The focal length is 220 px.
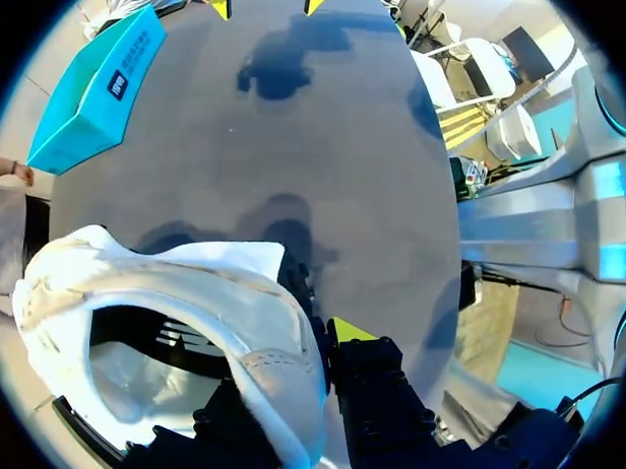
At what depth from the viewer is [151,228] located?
27.3 cm

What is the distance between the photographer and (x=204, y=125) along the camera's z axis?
29.0 cm

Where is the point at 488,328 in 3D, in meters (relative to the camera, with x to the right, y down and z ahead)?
(1.511, 0.809, 1.255)

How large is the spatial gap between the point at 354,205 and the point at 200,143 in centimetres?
26.4

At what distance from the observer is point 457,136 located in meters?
1.270

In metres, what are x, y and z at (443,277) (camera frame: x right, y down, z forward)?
(0.239, 0.079, 0.336)

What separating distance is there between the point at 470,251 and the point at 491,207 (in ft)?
0.603

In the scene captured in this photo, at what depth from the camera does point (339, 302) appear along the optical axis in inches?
12.19

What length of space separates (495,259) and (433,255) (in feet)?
1.423

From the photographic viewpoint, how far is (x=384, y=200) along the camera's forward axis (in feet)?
1.065

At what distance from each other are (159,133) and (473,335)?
6.795 ft

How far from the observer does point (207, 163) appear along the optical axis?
29.0 cm

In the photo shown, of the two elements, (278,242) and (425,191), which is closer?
(278,242)

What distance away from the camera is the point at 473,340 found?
1.224 metres

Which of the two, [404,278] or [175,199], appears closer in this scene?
[175,199]

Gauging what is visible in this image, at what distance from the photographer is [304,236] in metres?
0.306

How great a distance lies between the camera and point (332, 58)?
1.069 feet

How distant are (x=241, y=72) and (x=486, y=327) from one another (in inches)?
85.06

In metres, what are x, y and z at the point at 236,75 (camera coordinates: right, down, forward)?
(-0.143, -0.295, 0.299)

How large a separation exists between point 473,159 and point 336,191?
103.8 centimetres

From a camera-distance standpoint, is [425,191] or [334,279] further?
[425,191]
